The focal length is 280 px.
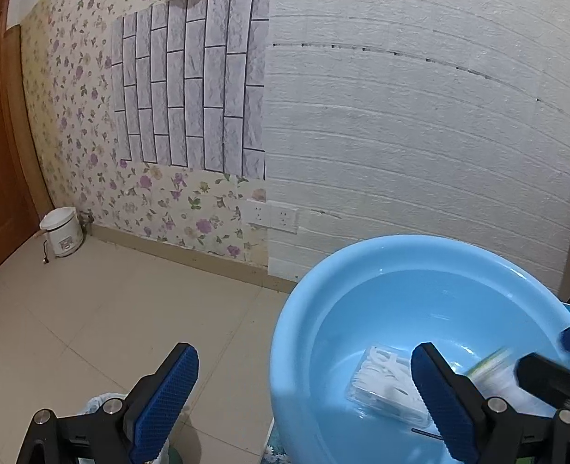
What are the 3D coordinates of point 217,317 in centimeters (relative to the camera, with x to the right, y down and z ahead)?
(-25.7, 31.6, 101.4)

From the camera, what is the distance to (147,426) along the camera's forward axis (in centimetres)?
6.1

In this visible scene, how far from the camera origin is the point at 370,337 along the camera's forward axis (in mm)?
229

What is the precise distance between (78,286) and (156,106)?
2.995 feet

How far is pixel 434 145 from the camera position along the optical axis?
618mm

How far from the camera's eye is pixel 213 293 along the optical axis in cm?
110.6

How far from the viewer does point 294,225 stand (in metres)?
0.902

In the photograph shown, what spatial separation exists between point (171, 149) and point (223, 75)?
33.6cm

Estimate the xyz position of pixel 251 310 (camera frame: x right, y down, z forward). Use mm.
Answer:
(-128, 295, 1047)

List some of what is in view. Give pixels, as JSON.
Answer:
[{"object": "clear packet", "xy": [385, 386]}]

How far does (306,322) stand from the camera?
0.555 feet

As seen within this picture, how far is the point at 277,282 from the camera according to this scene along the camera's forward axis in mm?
1074

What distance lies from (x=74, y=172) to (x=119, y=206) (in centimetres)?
40.4

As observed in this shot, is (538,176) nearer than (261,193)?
Yes

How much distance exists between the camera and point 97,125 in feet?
3.187

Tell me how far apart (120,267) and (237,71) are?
1041mm

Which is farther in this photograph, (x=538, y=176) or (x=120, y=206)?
(x=120, y=206)
